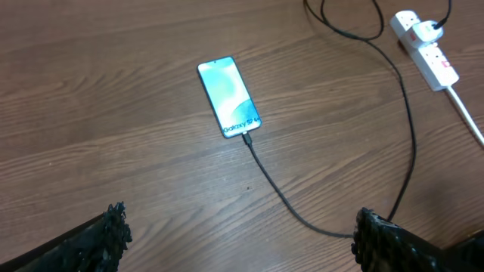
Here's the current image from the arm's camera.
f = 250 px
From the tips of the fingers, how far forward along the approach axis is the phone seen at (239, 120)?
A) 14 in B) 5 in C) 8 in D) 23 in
A
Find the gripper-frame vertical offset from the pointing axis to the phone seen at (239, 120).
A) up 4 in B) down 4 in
B
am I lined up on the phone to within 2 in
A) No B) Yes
A
